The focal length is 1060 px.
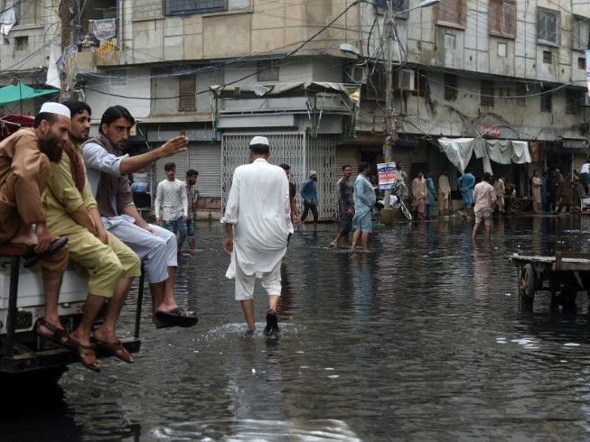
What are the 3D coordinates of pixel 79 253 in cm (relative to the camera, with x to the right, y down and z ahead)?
(-143, 22, 705)

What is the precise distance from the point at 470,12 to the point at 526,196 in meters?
10.00

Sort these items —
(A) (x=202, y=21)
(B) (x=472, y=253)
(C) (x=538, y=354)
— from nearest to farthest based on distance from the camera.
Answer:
(C) (x=538, y=354) < (B) (x=472, y=253) < (A) (x=202, y=21)

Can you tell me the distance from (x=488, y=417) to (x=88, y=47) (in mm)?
36212

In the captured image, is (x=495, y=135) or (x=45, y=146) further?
(x=495, y=135)

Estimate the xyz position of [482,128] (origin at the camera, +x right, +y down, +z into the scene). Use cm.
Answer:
(782, -387, 4434)

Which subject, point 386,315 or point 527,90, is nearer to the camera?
point 386,315

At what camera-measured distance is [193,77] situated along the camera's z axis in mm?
38865

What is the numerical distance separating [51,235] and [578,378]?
4.04 meters

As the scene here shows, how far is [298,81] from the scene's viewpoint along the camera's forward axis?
36.4m

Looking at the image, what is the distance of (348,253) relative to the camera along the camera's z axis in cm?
2166

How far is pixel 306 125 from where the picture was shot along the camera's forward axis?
35.7 meters

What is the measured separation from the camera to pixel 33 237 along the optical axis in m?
6.68

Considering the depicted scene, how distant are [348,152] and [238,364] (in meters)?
29.9

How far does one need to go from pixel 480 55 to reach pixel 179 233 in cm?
2607

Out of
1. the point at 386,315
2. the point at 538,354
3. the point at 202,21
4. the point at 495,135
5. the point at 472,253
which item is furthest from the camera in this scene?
the point at 495,135

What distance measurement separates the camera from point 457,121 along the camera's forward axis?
43.3 meters

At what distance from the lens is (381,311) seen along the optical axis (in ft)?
40.0

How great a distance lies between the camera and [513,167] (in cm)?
4728

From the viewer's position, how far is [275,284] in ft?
34.5

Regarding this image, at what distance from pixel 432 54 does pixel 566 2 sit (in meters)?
11.2

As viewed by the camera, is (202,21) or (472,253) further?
(202,21)

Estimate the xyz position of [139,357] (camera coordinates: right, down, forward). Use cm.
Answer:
(-131, 116, 901)
